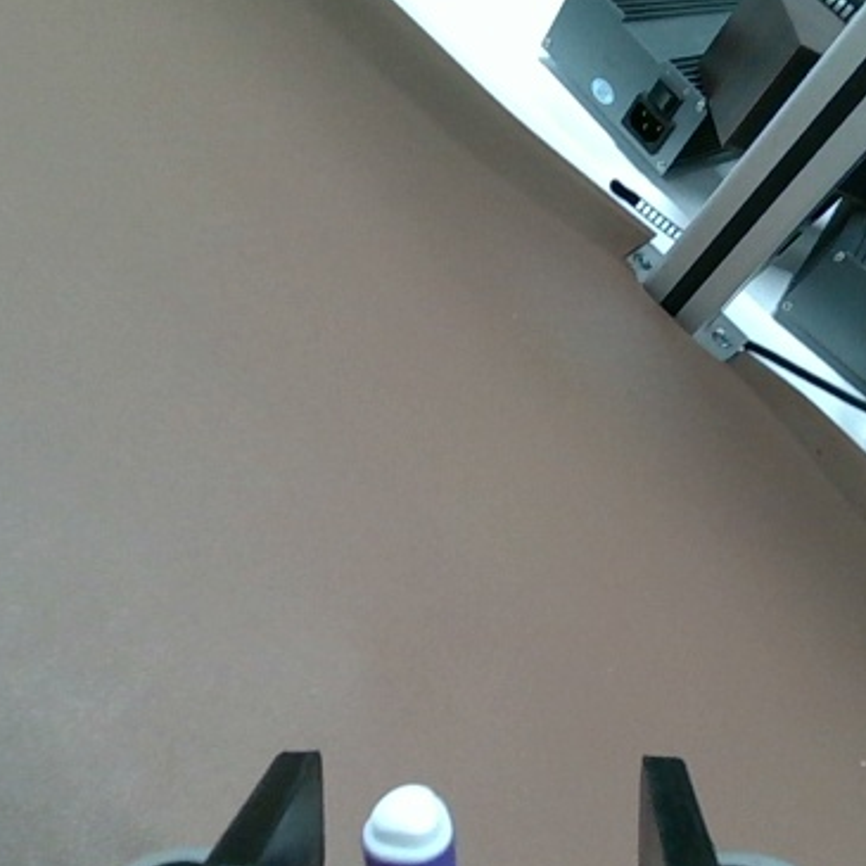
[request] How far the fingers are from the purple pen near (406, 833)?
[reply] 4.0 cm
